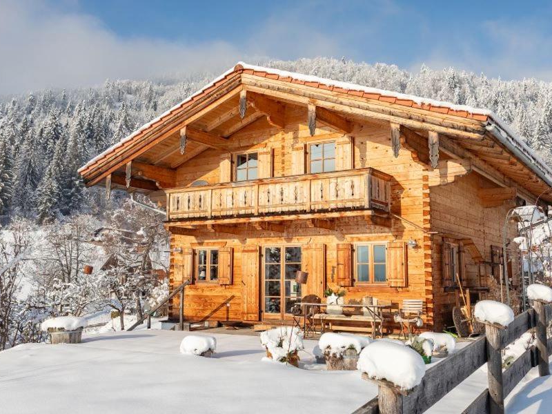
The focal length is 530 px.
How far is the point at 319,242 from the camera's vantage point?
1439 cm

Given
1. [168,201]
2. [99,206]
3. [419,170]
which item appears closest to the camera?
[419,170]

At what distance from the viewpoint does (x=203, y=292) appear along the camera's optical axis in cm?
1607

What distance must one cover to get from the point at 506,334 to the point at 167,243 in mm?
31368

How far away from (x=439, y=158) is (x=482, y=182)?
4276mm

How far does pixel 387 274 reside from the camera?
13286 millimetres

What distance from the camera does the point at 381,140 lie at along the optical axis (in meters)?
14.0

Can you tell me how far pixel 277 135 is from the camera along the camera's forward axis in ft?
51.5

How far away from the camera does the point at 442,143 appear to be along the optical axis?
39.8 ft

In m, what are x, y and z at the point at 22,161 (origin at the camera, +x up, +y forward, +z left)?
(6.68, 77.84, 37.47)

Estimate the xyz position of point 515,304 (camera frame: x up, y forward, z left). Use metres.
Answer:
(-2.55, 13.70, -6.24)

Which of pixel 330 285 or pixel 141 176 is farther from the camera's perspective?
pixel 141 176

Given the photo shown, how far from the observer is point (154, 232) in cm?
2771

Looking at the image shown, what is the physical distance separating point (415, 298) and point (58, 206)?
194 feet

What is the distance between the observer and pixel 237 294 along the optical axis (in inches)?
610

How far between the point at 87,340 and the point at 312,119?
7.12 m

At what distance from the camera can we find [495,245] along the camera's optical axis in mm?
17643

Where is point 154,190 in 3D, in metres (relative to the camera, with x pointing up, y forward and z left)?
(0.56, 18.00, 4.17)

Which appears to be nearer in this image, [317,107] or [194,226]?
[317,107]

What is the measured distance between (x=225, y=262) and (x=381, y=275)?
15.7 feet

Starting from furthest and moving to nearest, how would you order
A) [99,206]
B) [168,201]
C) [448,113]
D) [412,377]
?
[99,206]
[168,201]
[448,113]
[412,377]

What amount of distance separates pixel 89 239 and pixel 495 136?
77.8 feet
